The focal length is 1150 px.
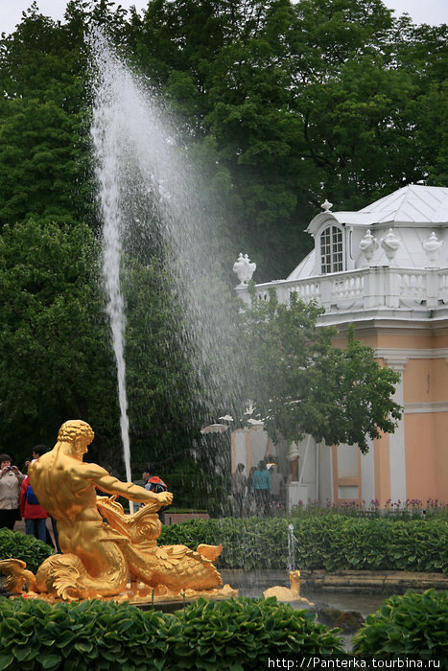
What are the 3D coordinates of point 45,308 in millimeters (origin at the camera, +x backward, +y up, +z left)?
(-29625, 704, 4592)

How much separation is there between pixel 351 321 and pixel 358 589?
1352 centimetres

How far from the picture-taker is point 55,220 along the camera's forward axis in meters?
33.9

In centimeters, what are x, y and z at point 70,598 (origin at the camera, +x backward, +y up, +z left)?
(-1012, -231, 135)

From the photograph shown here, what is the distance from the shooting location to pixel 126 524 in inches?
436

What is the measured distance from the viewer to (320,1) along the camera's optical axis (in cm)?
4109

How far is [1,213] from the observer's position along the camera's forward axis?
34.5m

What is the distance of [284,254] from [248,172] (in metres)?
3.14

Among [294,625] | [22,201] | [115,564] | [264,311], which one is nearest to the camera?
[294,625]

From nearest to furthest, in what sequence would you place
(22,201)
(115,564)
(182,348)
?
(115,564)
(182,348)
(22,201)

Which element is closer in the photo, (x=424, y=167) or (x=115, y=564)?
(x=115, y=564)

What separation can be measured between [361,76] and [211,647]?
105ft

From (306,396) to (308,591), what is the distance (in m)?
9.06

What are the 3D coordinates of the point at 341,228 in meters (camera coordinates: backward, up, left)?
(-29.84, 2.77, -3.06)

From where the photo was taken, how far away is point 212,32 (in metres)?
39.9

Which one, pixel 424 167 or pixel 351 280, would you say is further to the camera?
pixel 424 167

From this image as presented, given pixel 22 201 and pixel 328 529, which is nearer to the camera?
pixel 328 529

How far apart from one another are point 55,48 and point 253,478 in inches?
882

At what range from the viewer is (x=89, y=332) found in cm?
2933

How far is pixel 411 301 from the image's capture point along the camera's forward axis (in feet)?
89.2

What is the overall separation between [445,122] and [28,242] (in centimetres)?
1489

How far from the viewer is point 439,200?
30844mm

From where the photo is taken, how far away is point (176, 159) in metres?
35.4
